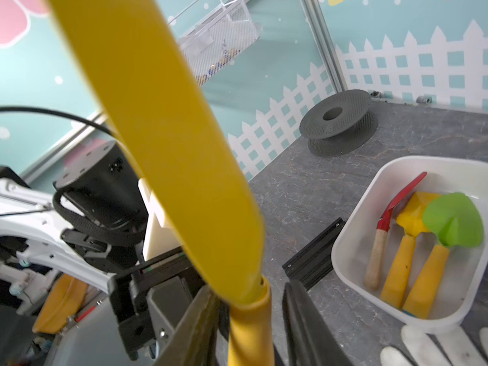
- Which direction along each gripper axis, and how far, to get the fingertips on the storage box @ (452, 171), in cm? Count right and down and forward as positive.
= 32.9, 6.7, 26.6
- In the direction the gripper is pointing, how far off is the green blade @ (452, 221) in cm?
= 20.5
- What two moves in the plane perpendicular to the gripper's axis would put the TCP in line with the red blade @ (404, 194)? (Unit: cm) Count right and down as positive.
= 25.1, 9.9
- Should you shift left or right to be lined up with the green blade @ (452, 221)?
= right
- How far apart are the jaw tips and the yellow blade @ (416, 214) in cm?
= 37.8
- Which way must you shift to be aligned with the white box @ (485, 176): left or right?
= right
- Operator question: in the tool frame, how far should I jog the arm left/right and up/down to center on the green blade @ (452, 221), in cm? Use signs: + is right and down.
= 29.9, 11.4
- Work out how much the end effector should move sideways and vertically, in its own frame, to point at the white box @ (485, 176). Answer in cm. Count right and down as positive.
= 34.4, 5.7
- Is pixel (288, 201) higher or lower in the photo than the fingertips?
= higher
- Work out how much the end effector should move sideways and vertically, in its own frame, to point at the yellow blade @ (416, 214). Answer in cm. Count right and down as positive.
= 26.9, 12.5
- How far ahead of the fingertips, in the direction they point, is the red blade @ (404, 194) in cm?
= 25.4
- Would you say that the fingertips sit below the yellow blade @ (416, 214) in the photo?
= yes
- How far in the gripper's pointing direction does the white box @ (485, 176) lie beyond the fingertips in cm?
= 23.0
